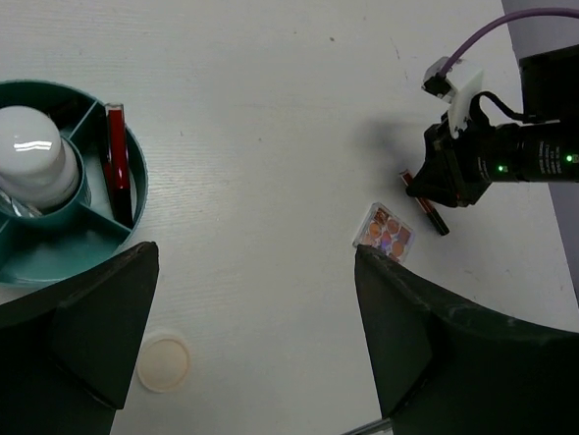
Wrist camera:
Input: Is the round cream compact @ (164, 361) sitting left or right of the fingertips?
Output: For the round cream compact @ (164, 361), it's left.
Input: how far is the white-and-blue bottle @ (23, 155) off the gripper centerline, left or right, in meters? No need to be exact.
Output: Approximately 0.11 meters to the left.
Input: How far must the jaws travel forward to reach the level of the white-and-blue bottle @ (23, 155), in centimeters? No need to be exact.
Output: 5 centimeters from the fingertips.
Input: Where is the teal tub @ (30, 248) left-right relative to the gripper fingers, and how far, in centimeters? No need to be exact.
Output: 20 centimeters to the left.
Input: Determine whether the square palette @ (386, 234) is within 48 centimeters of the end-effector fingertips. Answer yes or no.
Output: yes
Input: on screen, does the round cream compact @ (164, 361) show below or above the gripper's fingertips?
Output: In the photo, the round cream compact @ (164, 361) is below the gripper's fingertips.
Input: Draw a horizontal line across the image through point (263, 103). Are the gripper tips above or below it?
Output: In the image, the gripper tips are below point (263, 103).
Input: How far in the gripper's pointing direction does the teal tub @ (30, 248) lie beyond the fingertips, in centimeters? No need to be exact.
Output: I'd say 10 centimeters.
